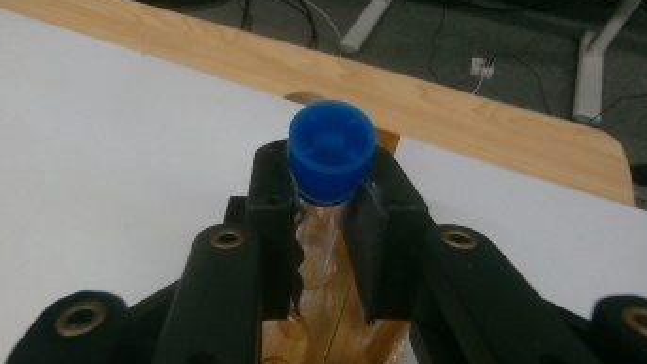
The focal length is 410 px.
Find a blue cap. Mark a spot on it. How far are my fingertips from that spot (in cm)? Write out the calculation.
Where the fingertips would meet: at (310, 178), depth ~ 11.2 cm
Blue cap: at (332, 151), depth ~ 8.4 cm
Ahead = object depth - fingertip depth = 8.4 - 11.2 = -2.8 cm
Right of the fingertips ~ 0.2 cm
Down from the fingertips ~ -0.7 cm
Distance = sqrt(ahead**2 + right**2 + down**2) = sqrt((-2.8)**2 + 0.2**2 + (-0.7)**2) = 2.9 cm
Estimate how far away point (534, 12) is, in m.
1.603
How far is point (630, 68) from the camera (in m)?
1.387
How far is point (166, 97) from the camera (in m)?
0.330
